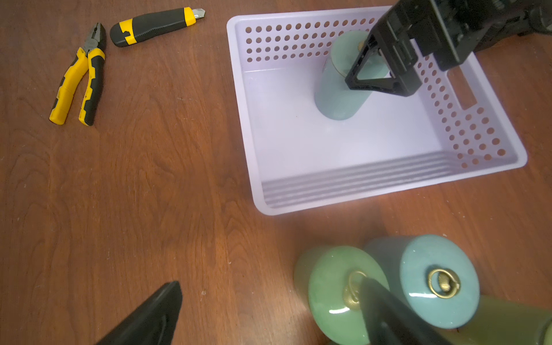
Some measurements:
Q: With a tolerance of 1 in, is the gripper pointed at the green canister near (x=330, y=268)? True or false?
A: False.
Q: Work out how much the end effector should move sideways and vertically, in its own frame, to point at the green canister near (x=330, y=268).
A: The alignment correction needed for the green canister near (x=330, y=268) in the gripper frame is 2.1 in to the right and 2.6 in down.
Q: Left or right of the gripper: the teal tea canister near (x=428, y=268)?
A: From what I can see, right.
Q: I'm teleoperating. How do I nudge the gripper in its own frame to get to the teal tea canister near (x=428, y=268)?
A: Move the gripper 5.9 in to the right, 2.7 in down and 2.6 in forward.
